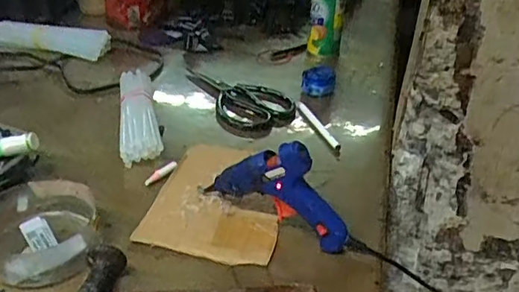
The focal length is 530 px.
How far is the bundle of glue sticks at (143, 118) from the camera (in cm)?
65.2
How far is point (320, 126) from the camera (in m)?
0.660
